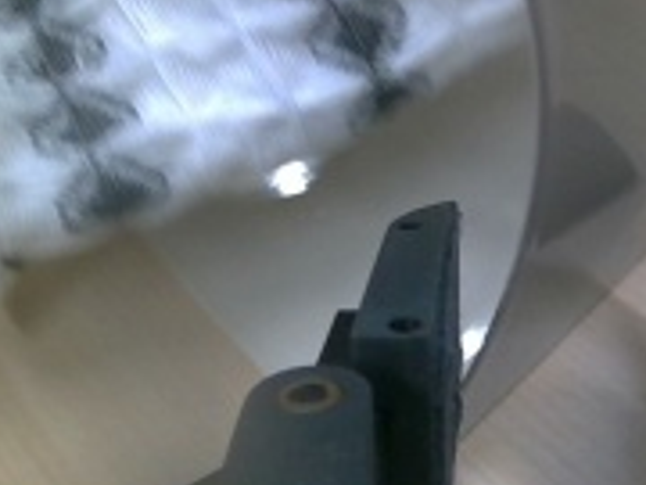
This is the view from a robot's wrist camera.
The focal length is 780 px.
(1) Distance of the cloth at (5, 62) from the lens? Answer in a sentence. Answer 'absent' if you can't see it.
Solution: The z-distance from the camera to the cloth at (5, 62) is 0.098 m.
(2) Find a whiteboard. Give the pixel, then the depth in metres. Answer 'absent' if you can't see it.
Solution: absent
